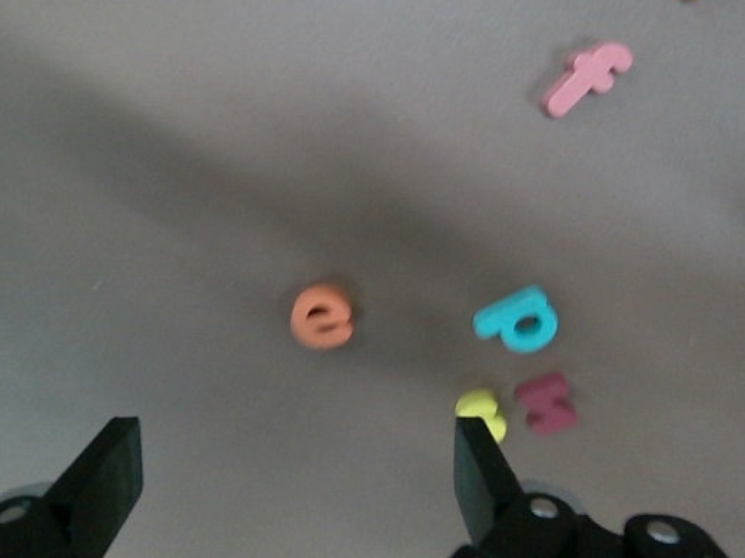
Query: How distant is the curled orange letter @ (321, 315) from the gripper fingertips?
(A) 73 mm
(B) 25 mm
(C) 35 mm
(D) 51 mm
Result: A
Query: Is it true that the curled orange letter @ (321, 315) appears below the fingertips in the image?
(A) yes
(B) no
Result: B
